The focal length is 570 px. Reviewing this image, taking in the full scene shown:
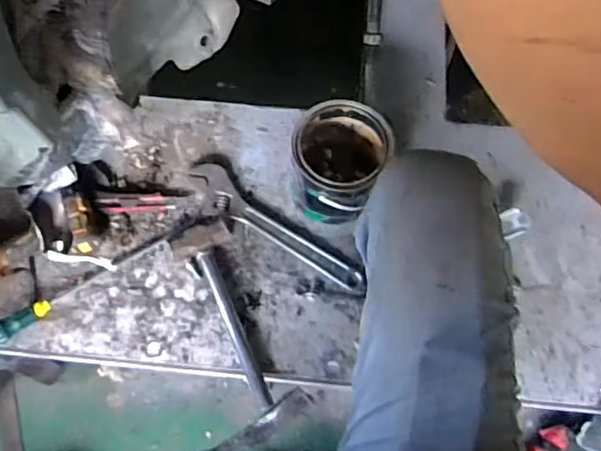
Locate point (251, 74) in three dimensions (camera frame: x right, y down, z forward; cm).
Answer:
(-14.7, -45.9, 173.6)

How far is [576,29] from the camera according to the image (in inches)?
5.33

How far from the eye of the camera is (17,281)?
95.0cm

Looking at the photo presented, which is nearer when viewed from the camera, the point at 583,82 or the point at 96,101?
the point at 583,82

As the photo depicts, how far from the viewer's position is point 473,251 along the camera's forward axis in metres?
0.545

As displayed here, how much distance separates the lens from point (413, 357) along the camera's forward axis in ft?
1.747

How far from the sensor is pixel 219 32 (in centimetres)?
72.2

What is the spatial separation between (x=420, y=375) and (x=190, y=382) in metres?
1.009

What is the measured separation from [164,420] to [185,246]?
2.139 ft

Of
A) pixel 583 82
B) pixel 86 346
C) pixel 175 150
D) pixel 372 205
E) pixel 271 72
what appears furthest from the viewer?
pixel 271 72

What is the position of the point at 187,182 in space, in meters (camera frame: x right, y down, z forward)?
(-0.202, -0.076, 1.017)

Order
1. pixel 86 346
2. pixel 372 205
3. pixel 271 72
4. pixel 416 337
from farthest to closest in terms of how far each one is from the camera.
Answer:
pixel 271 72, pixel 86 346, pixel 372 205, pixel 416 337

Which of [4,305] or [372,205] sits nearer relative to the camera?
[372,205]

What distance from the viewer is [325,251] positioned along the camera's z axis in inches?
39.19

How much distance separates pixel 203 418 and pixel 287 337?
1.923 feet

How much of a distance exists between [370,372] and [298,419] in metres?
0.873

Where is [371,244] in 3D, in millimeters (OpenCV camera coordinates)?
(76, 21, 620)

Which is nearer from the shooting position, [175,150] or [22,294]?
[22,294]

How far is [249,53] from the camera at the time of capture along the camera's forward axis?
1.715 metres

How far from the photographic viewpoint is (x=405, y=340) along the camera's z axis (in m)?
0.543

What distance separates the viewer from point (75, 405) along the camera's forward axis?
1.398 m

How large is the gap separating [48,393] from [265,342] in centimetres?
76.1

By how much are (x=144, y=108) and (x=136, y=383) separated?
71.3 cm
